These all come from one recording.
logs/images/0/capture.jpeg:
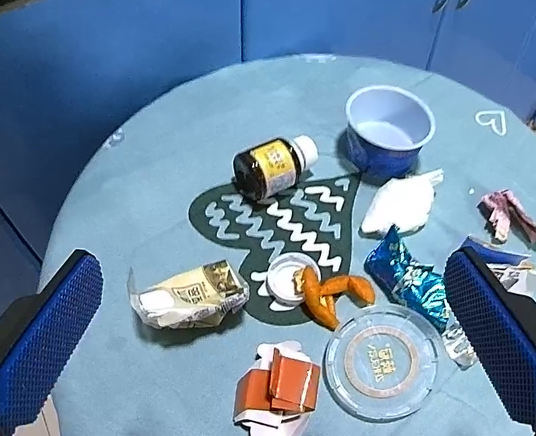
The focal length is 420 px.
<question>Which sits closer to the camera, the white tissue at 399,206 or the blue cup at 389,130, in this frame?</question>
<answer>white tissue</answer>
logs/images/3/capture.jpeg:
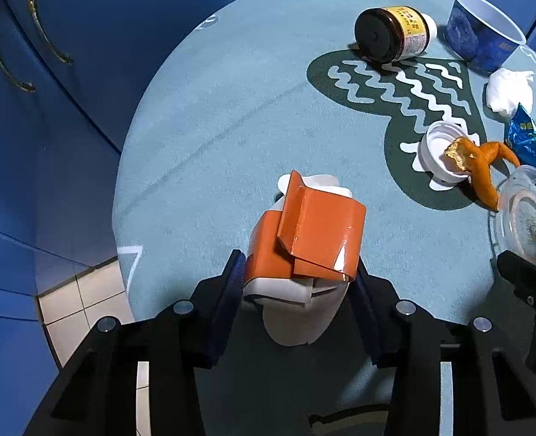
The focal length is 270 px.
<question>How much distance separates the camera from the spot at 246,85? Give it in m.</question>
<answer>0.166</answer>
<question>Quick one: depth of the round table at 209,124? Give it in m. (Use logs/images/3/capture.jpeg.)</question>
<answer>0.158</answer>
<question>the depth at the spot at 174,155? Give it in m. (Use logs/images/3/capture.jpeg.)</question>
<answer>0.153</answer>
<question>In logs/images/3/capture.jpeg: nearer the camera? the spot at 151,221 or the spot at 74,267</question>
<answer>spot at 151,221</answer>
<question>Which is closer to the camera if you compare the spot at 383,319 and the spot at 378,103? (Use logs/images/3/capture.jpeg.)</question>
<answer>spot at 383,319</answer>
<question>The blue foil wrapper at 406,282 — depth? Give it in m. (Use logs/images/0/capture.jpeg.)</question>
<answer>0.304</answer>
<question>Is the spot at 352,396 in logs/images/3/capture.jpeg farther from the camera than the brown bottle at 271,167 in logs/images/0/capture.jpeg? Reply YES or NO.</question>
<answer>NO</answer>
